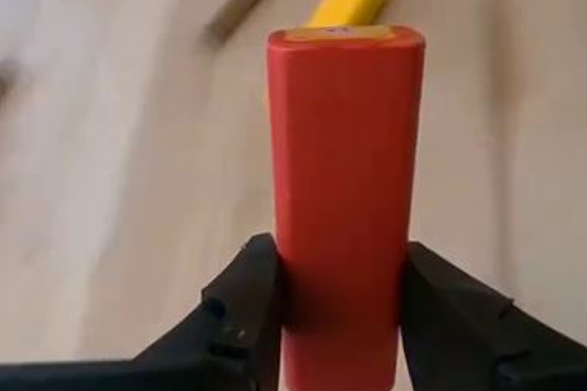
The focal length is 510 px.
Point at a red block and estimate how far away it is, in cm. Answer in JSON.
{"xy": [343, 69], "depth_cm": 8.0}
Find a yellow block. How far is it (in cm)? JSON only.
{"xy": [349, 7], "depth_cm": 24.2}
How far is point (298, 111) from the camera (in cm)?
8.3
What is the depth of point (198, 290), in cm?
22.8
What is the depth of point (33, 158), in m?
0.32
